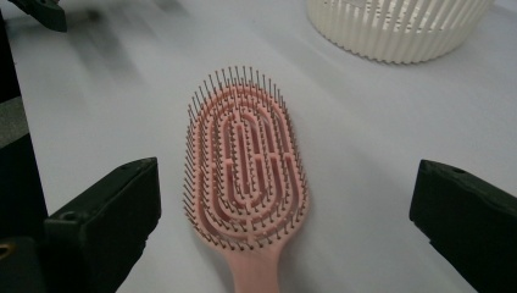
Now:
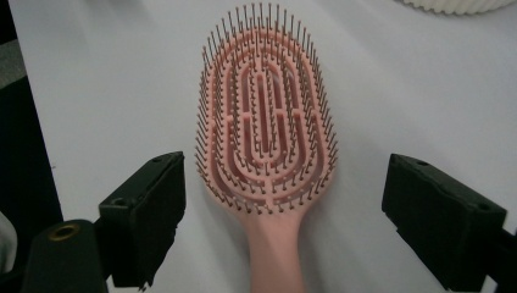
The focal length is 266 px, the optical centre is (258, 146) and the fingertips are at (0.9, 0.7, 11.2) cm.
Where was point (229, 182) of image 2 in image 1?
[215, 223]
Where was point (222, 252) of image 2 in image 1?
[211, 290]
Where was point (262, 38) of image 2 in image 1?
[240, 94]
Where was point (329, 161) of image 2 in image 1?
[303, 198]
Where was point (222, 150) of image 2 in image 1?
[208, 194]
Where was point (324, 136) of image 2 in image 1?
[298, 175]
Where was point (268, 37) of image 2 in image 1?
[245, 92]
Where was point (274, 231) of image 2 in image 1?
[256, 265]
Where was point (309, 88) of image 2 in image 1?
[282, 134]
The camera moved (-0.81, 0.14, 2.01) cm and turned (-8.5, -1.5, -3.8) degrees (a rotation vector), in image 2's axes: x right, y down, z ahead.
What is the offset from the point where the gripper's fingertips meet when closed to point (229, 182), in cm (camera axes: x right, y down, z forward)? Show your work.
Match in image 1: (215, 223)
Lens distortion: small
Corrected for the turn = (215, 223) rotated by (8.5, 1.5, 3.8) degrees = (220, 179)
Shift in x = 220 - 229 = -9 px, too small to triangulate
Depth: about 13.0 cm
Right of the camera = (x - centre x) * depth / focal length = (229 - 258) * 13.0 / 266 = -1.4 cm
Down from the camera = (y - centre y) * depth / focal length = (182 - 146) * 13.0 / 266 = 1.8 cm
Offset = (right, down, depth) - fingertips = (-1.4, 1.8, 13.0) - (0.9, 0.7, 11.2) = (-2.3, 1.1, 1.8) cm
Would the fingertips close on that exact spot? maybe
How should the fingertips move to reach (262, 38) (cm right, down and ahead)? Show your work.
Match in image 1: (240, 94)
Lens distortion: small
Corrected for the turn = (240, 94) rotated by (8.5, 1.5, 3.8) degrees = (251, 51)
Shift in y = 51 - 38 = 13 px
Pixels from centre = 51 - 146 = -95 px
Depth = (focal length * move down - pixels from centre * move ahead) / shift = (266 * 0.14 - (-95) * 2.01) / 13 = (37.24 - (-190.95)) / 13 = 228.19 / 13 = 17.6 cm
Right of the camera = (x - centre x) * depth / focal length = (262 - 258) * 17.6 / 266 = 0.3 cm
Down from the camera = (y - centre y) * depth / focal length = (38 - 146) * 17.6 / 266 = -7.1 cm
Offset = (right, down, depth) - fingertips = (0.3, -7.1, 17.6) - (0.9, 0.7, 11.2) = (-0.6, -7.8, 6.4) cm
Would the fingertips close on that exact spot? no
